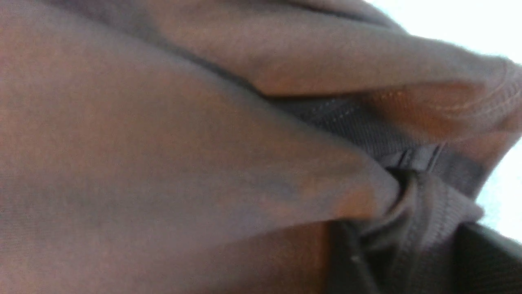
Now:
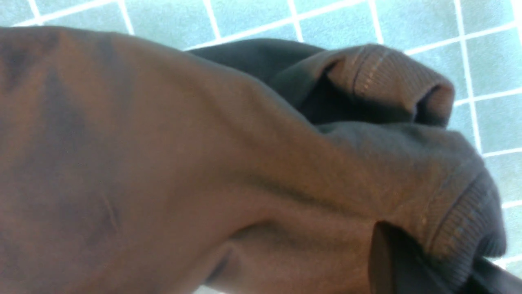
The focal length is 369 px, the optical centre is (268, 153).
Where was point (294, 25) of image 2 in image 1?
out of view
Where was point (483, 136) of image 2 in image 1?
out of view
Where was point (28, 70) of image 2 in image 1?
out of view
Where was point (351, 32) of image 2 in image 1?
out of view
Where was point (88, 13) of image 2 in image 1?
out of view
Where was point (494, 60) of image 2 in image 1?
out of view
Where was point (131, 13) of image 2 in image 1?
out of view
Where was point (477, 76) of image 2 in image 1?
out of view
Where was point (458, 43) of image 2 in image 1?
out of view
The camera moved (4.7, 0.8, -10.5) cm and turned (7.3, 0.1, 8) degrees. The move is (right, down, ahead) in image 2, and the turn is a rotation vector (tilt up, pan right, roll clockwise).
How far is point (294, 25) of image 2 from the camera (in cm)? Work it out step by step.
Same point in image 1: out of view, so can't triangulate
Depth: about 21.8 cm
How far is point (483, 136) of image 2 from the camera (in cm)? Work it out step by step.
Same point in image 1: out of view, so can't triangulate
Depth: about 23.7 cm
